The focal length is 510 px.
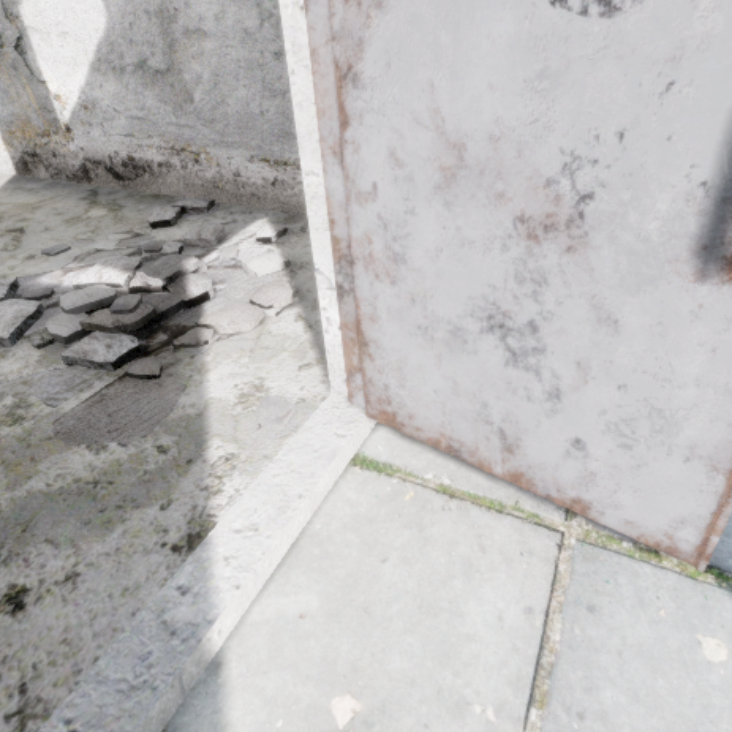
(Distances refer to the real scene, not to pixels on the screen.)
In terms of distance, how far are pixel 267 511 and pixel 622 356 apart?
1150mm

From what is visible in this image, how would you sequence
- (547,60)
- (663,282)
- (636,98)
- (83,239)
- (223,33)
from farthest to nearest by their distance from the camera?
(83,239) > (223,33) > (663,282) > (547,60) > (636,98)

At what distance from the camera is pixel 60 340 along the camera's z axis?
2553 mm

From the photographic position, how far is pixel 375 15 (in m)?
1.13

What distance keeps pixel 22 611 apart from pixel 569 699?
1.43 metres

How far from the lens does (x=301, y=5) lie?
1.29 meters

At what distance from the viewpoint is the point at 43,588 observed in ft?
5.05

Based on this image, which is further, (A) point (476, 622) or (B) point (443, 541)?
(B) point (443, 541)

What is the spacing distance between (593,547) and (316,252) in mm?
1307

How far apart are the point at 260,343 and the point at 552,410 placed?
58.4 inches

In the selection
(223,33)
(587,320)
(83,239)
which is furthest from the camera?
(83,239)

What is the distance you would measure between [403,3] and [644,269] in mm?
805

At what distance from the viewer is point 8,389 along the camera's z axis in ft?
7.51

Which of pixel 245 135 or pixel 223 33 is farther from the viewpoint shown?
pixel 245 135

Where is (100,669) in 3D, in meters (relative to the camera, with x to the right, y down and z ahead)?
(-0.63, 0.72, 1.35)

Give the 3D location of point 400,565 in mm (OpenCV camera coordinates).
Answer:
(113, 596, 1594)

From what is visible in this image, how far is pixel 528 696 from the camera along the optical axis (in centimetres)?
129

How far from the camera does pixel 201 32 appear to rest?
3.44 metres

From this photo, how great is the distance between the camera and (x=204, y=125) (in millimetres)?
3879

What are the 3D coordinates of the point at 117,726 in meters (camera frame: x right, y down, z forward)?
(-0.54, 0.79, 1.25)

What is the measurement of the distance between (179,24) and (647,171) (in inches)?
148

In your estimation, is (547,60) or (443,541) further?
(443,541)

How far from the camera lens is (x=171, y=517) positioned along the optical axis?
66.6 inches
